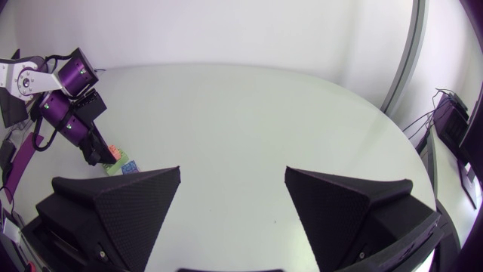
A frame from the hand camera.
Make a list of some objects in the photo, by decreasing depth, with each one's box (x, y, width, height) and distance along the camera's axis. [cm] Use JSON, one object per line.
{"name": "orange block", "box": [109, 145, 13, 15], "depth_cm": 29.4}
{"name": "blue block", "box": [122, 160, 17, 15], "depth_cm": 26.5}

